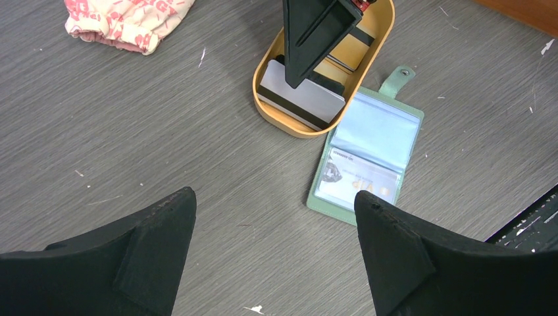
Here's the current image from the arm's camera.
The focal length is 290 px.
How far ahead of the fingertips, along the approach axis, is the pale green folding card holder at (380, 100)? Use m. Reply in plain English. -> The pale green folding card holder at (380, 100) is 0.19 m ahead.
Would the gripper have to move left or right to meet the pale green folding card holder at (380, 100)? Reply in plain English. -> Right, no doubt.
